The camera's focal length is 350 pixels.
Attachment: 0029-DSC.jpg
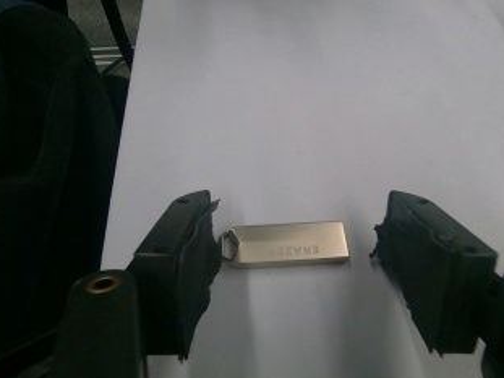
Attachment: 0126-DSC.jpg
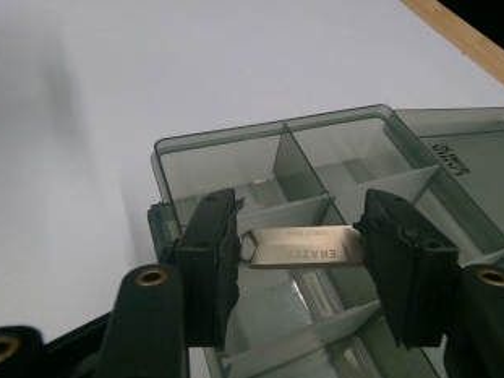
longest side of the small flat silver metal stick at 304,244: 28 mm
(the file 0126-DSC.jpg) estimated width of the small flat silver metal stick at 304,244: 10 mm
